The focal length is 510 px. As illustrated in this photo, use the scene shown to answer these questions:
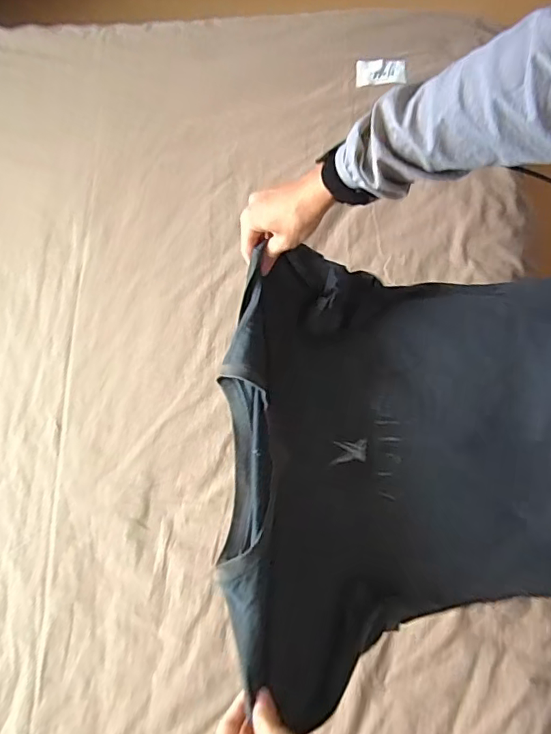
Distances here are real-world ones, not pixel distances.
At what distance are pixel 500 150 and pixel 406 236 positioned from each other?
498 mm

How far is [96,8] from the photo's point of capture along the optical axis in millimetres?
1821

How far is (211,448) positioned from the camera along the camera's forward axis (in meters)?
0.873

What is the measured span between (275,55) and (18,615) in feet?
3.388

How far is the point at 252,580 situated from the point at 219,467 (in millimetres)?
339

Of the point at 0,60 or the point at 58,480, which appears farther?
the point at 0,60

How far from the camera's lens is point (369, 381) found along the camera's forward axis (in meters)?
0.633

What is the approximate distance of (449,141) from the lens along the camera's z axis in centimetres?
36.5

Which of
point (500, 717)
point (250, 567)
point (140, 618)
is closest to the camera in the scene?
point (250, 567)

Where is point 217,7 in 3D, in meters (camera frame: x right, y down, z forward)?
(-0.233, -1.389, 1.816)

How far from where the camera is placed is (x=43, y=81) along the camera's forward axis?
0.993 meters

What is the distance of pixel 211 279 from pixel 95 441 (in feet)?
1.032

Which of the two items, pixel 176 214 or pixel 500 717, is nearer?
pixel 500 717

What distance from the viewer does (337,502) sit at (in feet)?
2.108

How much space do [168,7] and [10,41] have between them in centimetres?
107.7

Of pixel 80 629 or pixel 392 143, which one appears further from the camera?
pixel 80 629

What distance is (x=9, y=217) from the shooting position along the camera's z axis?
3.192 ft

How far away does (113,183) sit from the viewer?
98.3 centimetres

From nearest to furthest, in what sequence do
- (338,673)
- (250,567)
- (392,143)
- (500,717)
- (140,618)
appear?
(392,143) < (250,567) < (338,673) < (500,717) < (140,618)

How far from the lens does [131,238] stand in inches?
36.95

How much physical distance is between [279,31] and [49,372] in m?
0.768

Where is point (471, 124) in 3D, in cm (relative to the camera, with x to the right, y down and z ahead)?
(14.7, -18.2, 34.4)

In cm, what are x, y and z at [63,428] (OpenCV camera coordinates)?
(-32.6, 8.4, 91.3)
